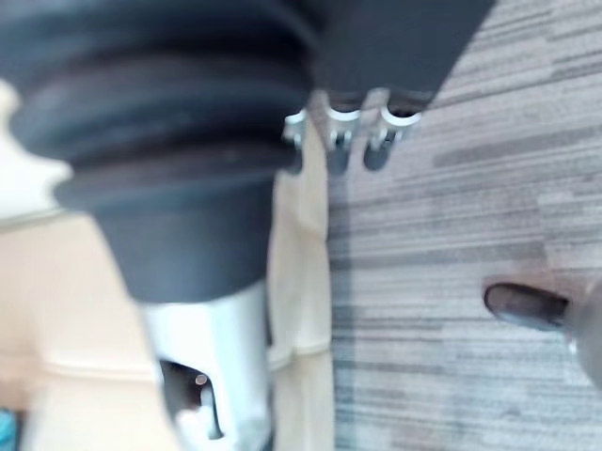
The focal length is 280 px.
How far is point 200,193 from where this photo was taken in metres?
0.082

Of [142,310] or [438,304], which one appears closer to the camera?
[142,310]

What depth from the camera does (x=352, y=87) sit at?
0.080 meters

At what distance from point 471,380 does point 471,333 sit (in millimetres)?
86

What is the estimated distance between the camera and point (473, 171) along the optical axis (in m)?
0.573

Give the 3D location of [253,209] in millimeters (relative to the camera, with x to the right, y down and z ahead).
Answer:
(-14, -9, 99)

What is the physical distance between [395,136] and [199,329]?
4.81 inches

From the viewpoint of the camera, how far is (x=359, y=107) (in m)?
0.101

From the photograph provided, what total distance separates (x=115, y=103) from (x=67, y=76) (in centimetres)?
1.2

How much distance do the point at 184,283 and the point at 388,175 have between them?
61.3 cm

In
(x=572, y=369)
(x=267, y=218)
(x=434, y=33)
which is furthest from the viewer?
(x=572, y=369)

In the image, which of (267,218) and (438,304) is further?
(438,304)

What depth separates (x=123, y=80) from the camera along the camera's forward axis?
0.205ft

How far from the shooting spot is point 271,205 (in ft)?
0.353

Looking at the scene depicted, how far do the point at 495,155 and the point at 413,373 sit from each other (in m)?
0.463

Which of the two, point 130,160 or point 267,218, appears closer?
point 130,160

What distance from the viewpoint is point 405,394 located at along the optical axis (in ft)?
1.854

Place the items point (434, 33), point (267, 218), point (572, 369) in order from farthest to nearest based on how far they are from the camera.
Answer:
point (572, 369) > point (267, 218) > point (434, 33)

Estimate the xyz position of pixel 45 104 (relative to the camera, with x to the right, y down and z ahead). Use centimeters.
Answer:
(-5.9, -3.1, 6.7)

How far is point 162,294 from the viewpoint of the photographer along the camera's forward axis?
10.6 centimetres

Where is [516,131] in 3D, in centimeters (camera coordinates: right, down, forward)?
(43.8, -20.6, 55.3)

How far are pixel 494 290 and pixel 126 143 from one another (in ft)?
2.057

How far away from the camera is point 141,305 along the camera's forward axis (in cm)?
11.3
